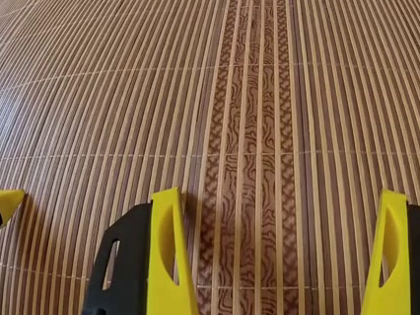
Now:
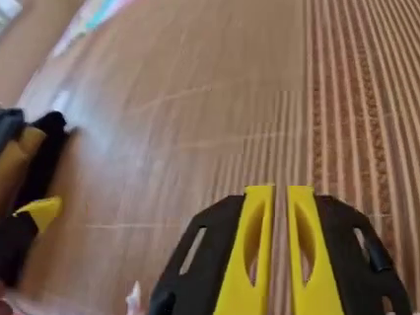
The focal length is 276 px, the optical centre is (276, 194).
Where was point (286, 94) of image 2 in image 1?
[179, 97]
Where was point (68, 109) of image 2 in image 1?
out of view
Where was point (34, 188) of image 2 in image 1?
out of view
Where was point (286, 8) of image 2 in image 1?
out of view
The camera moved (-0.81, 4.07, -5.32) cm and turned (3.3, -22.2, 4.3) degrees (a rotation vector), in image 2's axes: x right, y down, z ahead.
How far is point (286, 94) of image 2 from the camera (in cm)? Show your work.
In image 1: (179, 97)
Lens distortion: too large to triangulate
Depth ≈ 25.7 cm
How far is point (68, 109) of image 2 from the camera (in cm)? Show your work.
In image 1: out of view, so can't triangulate
Depth ≈ 46.3 cm
